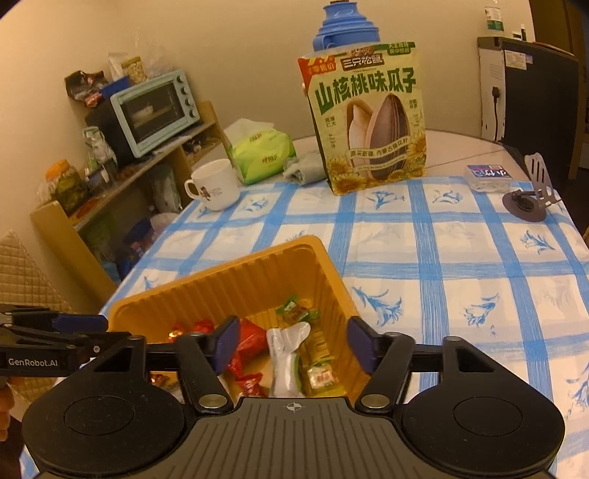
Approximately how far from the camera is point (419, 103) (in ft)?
1.27

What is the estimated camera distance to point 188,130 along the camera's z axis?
118.1 centimetres

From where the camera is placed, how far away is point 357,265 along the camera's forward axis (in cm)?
33.9

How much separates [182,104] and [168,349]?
52.82 inches

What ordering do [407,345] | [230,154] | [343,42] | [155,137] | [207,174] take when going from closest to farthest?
[407,345] → [343,42] → [207,174] → [230,154] → [155,137]

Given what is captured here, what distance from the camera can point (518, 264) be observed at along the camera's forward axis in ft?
0.87

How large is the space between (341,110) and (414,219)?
0.20 m

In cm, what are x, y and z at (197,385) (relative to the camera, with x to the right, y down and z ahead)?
(-2.5, 3.7, 6.0)

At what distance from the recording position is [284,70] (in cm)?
102.0

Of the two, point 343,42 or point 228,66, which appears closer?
point 343,42

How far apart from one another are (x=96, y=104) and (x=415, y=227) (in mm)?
1255

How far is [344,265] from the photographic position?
34.5 cm

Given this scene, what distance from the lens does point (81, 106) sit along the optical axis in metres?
0.88

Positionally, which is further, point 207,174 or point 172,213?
point 172,213

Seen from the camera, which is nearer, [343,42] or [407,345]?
[407,345]

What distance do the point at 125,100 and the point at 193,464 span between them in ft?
3.89

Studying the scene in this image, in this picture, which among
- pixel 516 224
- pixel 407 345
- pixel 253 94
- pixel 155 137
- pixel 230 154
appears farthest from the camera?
pixel 253 94

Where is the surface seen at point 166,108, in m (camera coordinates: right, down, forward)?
(-0.579, -0.603, 1.065)

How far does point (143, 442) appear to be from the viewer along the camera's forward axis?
0.04 metres

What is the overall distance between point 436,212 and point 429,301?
0.17m

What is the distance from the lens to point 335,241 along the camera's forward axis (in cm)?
38.5

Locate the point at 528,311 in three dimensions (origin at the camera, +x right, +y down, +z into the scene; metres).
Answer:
(0.258, 0.075, 0.215)

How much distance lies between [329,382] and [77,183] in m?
1.11
